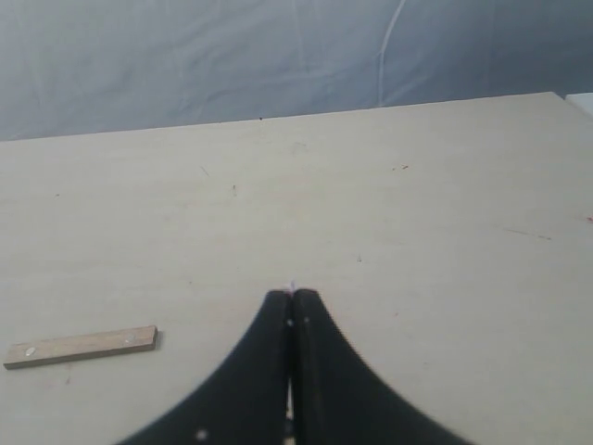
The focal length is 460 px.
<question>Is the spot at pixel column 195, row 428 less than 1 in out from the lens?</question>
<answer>No</answer>
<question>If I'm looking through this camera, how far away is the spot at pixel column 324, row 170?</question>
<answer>Around 21.8 in</answer>
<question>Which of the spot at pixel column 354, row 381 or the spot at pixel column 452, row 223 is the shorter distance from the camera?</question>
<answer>The spot at pixel column 354, row 381</answer>
